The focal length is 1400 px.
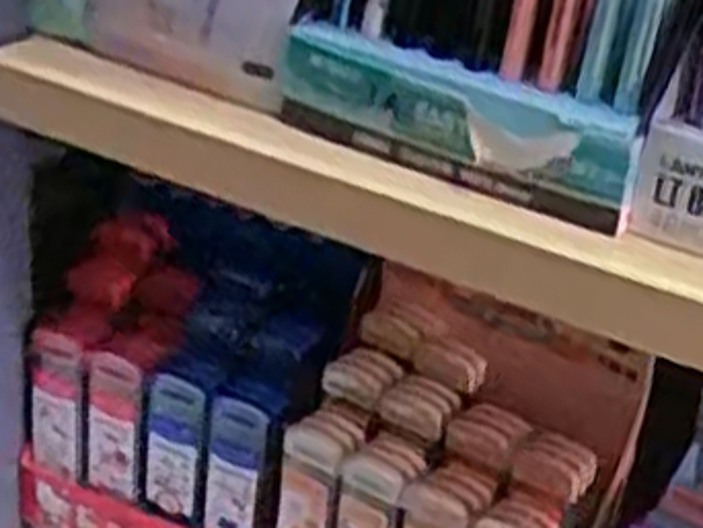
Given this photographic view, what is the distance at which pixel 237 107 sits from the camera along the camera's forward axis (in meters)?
0.55

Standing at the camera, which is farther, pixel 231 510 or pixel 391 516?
pixel 231 510

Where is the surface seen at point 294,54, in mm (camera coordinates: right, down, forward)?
(-21, -78, 528)

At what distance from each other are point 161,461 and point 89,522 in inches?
2.33

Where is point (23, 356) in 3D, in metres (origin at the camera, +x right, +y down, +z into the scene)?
(-0.152, 0.043, 0.658)

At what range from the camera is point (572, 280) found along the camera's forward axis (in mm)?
470

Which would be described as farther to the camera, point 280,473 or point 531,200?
point 280,473

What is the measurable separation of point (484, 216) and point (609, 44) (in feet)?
0.24

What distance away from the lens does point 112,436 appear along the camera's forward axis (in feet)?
2.16

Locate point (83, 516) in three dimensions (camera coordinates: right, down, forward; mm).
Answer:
(-130, 122, 678)

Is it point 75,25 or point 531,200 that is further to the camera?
point 75,25

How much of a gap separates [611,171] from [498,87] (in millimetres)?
49

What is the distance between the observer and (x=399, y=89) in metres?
0.50

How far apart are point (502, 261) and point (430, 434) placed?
0.414 feet

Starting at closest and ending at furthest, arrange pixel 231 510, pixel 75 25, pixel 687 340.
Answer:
pixel 687 340, pixel 75 25, pixel 231 510

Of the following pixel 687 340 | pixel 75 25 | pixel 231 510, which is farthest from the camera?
pixel 231 510

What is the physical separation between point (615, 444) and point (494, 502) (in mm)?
65

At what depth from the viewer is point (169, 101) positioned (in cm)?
55.7

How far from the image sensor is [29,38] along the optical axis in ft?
1.87

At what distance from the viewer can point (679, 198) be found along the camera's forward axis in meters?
0.47

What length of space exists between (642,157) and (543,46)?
5.5 centimetres

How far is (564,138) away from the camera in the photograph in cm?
47.6

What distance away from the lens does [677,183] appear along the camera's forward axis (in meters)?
0.47
